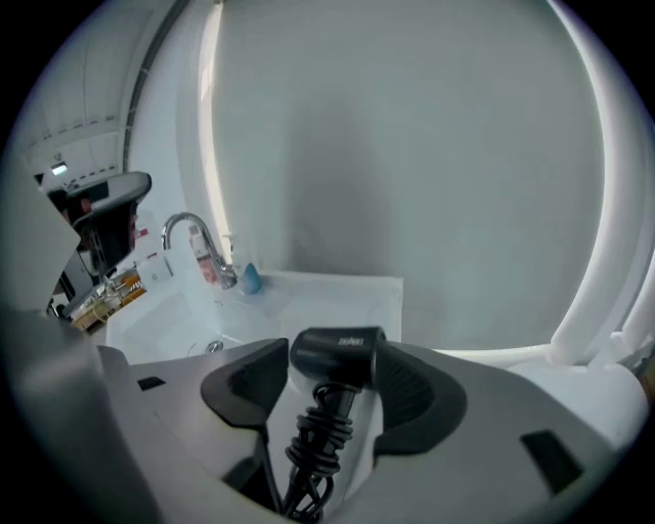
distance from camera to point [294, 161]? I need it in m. 0.427 meters
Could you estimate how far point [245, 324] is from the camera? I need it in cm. 40.3 centimeters
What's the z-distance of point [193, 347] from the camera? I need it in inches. 16.3 inches
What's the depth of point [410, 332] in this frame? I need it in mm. 499 millimeters
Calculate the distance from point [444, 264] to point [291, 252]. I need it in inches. 19.9 inches
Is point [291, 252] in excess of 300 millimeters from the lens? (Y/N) Y
